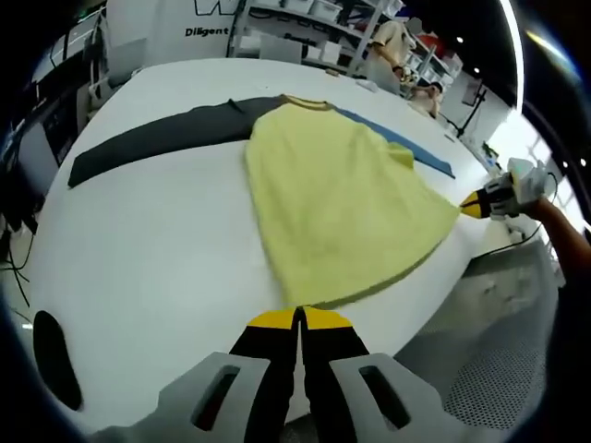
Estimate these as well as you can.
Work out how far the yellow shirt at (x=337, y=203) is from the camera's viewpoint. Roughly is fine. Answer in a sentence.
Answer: It's roughly 0.22 m from the lens.
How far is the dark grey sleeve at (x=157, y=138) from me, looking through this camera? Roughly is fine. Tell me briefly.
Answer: Looks like 0.21 m.
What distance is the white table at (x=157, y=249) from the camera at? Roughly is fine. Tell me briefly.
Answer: Around 0.14 m.
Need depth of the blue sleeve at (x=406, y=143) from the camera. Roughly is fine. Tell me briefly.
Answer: Close to 0.47 m.
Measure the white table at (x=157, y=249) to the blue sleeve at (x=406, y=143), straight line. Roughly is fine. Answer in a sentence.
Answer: The distance is about 0.59 m.
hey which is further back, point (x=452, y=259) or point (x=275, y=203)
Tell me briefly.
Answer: Probably point (x=452, y=259).
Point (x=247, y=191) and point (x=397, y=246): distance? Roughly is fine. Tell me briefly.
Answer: Approximately 0.18 m.
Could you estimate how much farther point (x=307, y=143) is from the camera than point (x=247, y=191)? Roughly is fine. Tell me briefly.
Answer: by 0.08 m
